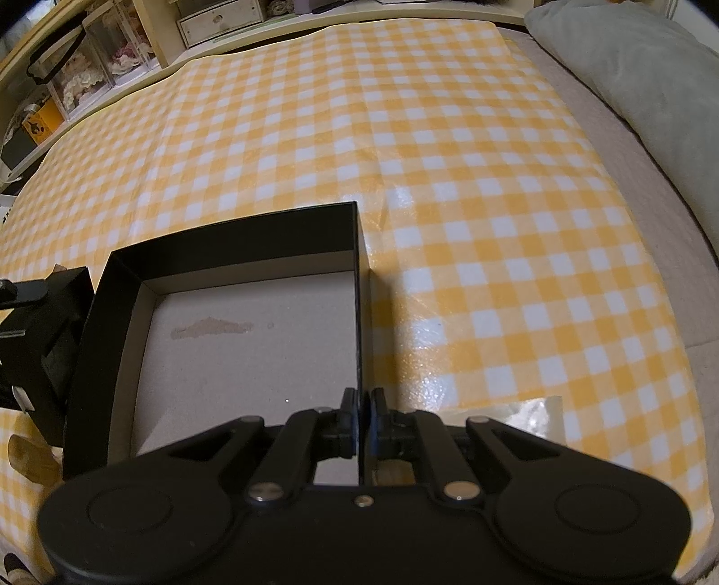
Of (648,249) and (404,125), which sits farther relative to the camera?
(404,125)

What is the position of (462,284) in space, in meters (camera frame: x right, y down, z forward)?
(0.066, -0.020, 0.223)

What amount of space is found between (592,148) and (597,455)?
0.31 metres

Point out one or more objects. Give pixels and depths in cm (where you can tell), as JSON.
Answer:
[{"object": "yellow-and-white checked cloth", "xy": [404, 135], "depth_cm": 28.8}, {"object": "open black tray", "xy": [225, 252], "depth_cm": 19.7}, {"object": "grey cushion", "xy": [639, 67]}]

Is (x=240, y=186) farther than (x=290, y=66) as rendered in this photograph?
No

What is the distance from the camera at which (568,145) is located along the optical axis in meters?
0.27

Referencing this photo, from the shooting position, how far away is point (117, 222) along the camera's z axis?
295mm

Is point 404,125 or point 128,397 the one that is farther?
point 404,125

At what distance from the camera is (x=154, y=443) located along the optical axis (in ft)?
0.65

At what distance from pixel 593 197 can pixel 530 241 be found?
0.314ft

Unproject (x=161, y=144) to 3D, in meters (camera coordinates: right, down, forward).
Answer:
(-0.264, -0.217, 0.331)

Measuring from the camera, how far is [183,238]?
184 millimetres

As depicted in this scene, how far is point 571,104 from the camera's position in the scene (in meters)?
0.30

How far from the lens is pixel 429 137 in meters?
0.28

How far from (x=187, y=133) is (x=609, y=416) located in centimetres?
51.9

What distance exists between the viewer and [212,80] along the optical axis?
379 millimetres

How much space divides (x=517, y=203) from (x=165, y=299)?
30.7 centimetres

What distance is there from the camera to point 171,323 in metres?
0.24
